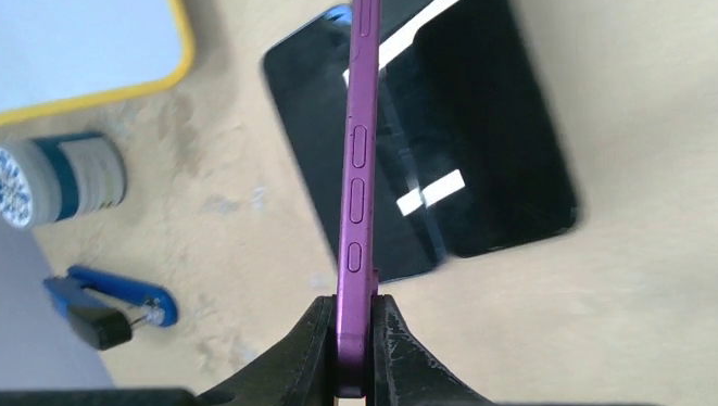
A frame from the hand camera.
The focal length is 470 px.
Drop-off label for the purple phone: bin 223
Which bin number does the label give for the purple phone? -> The label gives bin 223 for the purple phone.
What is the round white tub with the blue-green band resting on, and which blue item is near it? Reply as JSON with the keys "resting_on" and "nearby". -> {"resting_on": "beige tabletop", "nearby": "blue tool with a black part and a bit of metal"}
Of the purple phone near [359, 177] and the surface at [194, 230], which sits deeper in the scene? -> The surface at [194, 230]
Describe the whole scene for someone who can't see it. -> A black gripper at the bottom of the view holds a slim purple phone on edge, with its side buttons showing, above a worn beige surface. Beneath it lie two dark, glossy, flat phone-like objects that reflect the light. To the left are a pale panel with a yellow edge, a white tub with a blue-green band and a blue tool with a black part.
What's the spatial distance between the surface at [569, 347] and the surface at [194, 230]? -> 27.0 cm
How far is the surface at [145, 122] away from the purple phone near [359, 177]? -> 29.3 cm
